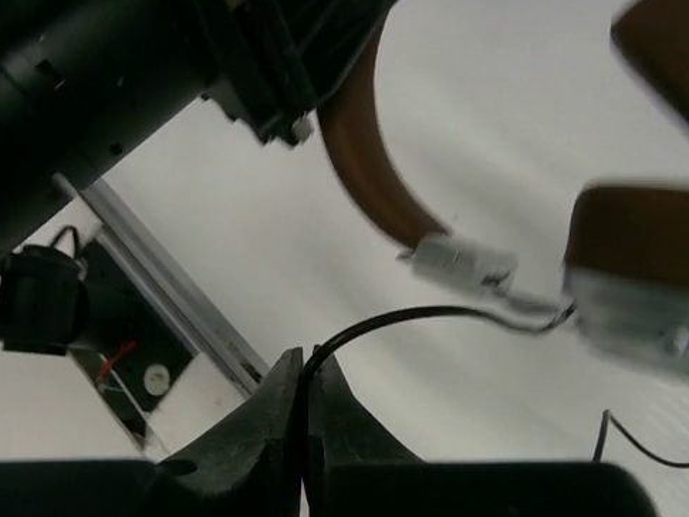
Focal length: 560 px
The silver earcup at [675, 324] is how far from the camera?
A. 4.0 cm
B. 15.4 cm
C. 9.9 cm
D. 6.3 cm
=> B
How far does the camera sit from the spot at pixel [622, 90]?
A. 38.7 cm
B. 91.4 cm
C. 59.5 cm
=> A
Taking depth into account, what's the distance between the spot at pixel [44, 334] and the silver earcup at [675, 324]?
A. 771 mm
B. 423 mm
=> B
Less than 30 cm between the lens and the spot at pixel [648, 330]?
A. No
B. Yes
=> B
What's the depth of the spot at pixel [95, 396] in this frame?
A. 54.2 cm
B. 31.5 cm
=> A
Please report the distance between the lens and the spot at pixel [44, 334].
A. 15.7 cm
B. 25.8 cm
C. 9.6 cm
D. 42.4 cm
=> D
